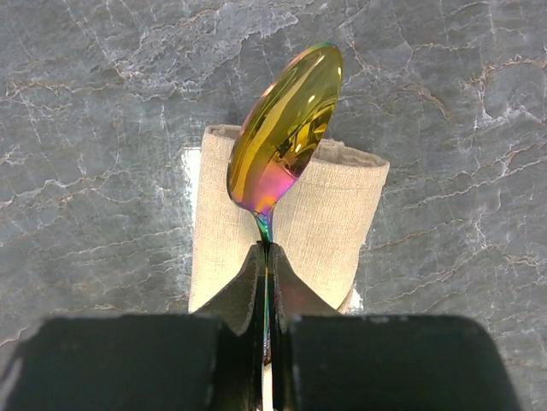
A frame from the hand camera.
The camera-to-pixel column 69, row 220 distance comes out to 19.8 cm.
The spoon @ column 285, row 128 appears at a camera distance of 11.3 cm.
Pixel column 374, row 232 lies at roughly 19.6 cm from the camera.
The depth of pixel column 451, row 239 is 19.6 cm.
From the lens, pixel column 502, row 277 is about 20.2 cm away.
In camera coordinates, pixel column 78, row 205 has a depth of 19.5 cm.
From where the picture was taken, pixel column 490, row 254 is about 19.9 cm away.
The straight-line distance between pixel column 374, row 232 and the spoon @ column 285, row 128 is 10.8 cm.
